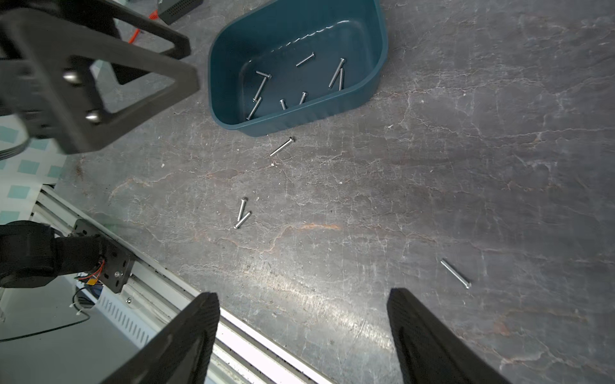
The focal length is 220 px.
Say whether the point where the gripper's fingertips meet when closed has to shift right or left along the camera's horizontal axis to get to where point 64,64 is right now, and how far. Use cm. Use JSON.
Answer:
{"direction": "left", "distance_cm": 12.4}

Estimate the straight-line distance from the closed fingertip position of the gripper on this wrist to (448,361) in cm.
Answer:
5.4

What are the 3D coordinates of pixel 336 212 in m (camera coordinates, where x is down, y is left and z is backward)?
(0.033, -0.045, -0.290)

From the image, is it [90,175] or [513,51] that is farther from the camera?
[90,175]

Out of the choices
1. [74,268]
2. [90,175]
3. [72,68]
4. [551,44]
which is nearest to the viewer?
[72,68]

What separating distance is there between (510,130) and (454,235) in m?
0.126

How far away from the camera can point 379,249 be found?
0.265 m

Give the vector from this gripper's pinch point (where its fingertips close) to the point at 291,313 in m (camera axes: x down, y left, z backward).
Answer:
(0.109, 0.017, -0.193)

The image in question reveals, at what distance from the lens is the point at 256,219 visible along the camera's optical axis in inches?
12.94

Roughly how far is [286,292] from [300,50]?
0.343 meters

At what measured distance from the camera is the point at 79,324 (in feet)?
1.371

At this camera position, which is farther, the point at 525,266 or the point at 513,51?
the point at 513,51

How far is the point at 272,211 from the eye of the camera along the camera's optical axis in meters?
0.322

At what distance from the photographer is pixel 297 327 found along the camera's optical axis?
0.283 meters

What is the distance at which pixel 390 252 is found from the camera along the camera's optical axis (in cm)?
26.1

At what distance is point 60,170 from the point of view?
0.546 metres

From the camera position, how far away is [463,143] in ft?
0.832

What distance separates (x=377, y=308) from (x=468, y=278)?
10.3 cm

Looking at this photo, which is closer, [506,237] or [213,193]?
[506,237]

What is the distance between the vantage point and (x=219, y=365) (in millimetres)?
310

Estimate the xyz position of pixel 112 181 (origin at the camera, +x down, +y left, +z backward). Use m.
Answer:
(-0.009, 0.408, -0.459)

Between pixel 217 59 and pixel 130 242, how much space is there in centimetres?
35.3

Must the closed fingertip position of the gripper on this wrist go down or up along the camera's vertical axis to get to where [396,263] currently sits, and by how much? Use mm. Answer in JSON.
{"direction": "down", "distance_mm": 36}

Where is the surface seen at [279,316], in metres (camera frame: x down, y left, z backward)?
(0.166, 0.032, -0.293)

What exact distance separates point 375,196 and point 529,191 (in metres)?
0.155

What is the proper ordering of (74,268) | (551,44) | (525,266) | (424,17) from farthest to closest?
(74,268)
(424,17)
(551,44)
(525,266)

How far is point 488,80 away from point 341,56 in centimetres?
18.6
